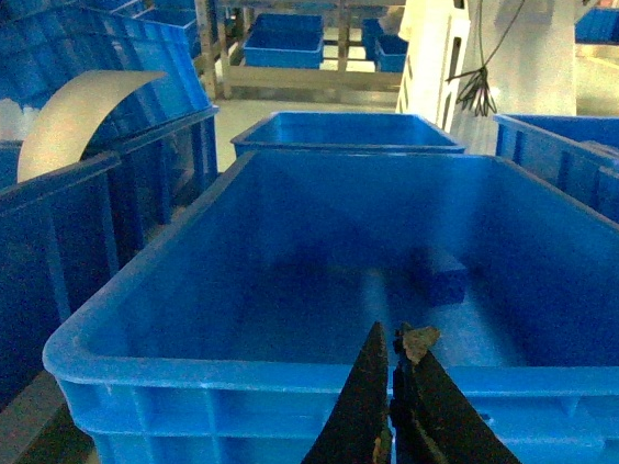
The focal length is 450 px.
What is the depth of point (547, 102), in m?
1.195
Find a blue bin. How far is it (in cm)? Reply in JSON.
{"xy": [202, 370], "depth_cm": 15.7}
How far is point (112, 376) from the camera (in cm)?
15.2
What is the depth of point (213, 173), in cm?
92.1
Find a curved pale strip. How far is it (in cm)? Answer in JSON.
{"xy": [75, 112], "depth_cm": 47.1}
